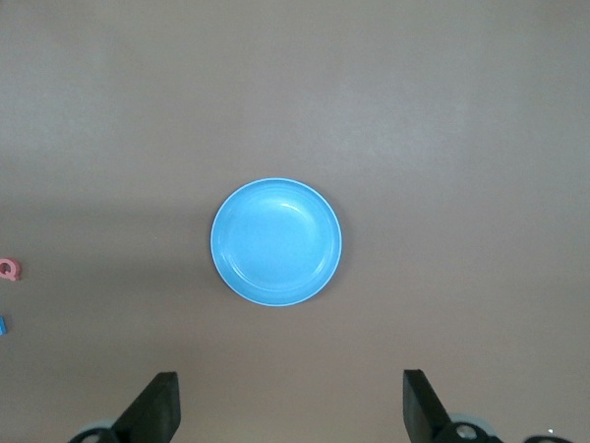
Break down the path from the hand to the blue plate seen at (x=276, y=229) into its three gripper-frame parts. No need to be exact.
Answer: 47 millimeters left / 21 millimeters up / 429 millimeters forward
